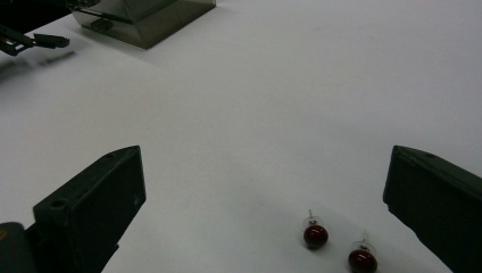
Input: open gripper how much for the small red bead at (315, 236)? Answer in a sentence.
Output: My estimate is 11 mm.
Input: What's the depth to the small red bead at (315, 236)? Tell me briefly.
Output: 119 mm, roughly.
